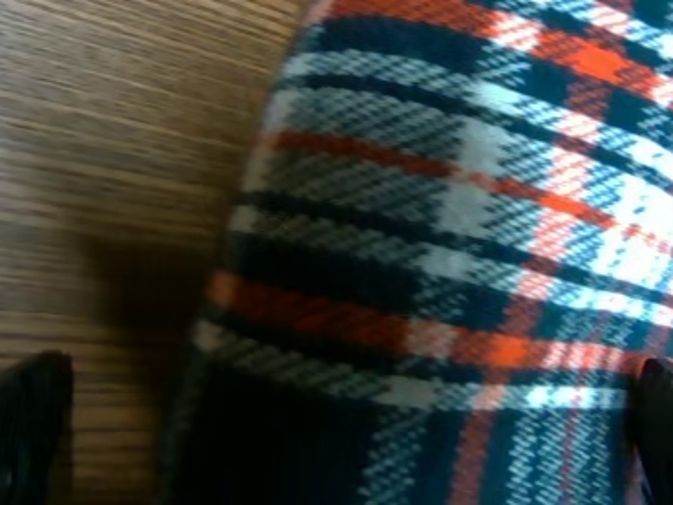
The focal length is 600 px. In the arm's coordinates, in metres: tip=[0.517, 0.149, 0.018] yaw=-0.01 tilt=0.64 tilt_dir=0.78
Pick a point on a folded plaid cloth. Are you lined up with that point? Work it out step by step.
Folded plaid cloth: pixel (569, 121)
Going straight down, the gripper lands at: (345, 387)
Offset right in the picture: about 0.020 m
Offset up in the picture: about 0.042 m
Picture right, in the arm's axes = (cos(yaw), sin(yaw)) = (cos(-0.01), sin(-0.01)) = (1.000, -0.010)
Picture up, in the arm's axes = (-sin(yaw), cos(yaw)) = (0.010, 1.000)
Move = offset right * picture right + offset up * picture up = 0.020 * (1.000, -0.010) + 0.042 * (0.010, 1.000) = (0.020, 0.042) m
Target = tip + move = (0.517, 0.149) + (0.020, 0.042) = (0.537, 0.191) m
Distance to move = sqrt(0.020^2 + 0.042^2) = 0.047 m
Lined up (within 0.02 m)? 0.047 >= 0.02, so no
